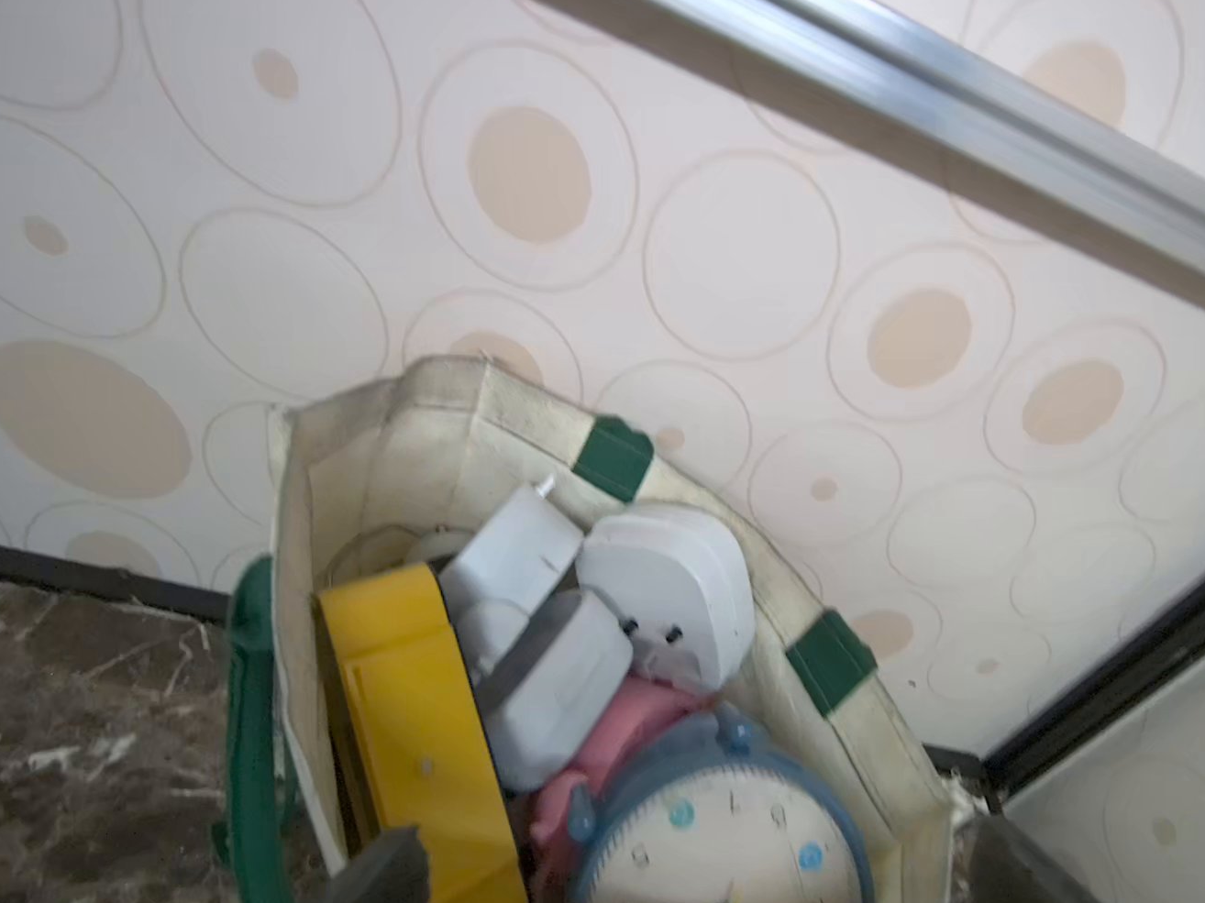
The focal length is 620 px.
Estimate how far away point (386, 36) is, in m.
0.265
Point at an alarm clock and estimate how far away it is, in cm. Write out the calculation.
Pixel: (721, 897)
Endpoints: (576, 877), (873, 887)
Size in the image = sqrt((873 - 576)^2 + (887 - 877)^2) = 297 px
Actual size: about 11.6 cm
Depth = focal length * actual size / size in the image = 620 * 11.6 / 297 = 24.2 cm
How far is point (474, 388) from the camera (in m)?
0.330
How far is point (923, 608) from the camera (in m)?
0.495
